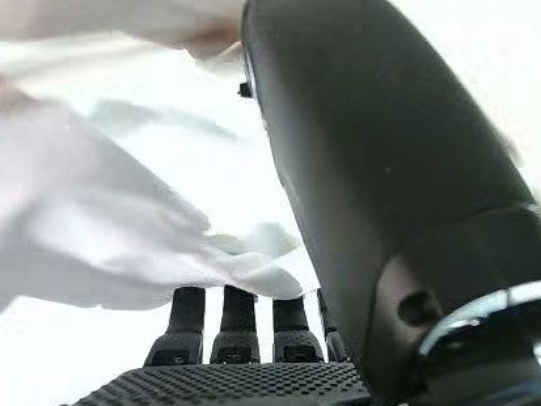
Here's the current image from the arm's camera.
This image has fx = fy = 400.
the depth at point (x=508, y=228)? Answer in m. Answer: 0.046 m
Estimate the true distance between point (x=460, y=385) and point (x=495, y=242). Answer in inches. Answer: 0.7 in
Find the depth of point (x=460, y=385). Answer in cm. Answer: 4.6 cm
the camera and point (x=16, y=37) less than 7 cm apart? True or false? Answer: False
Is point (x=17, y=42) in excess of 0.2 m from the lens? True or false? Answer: False
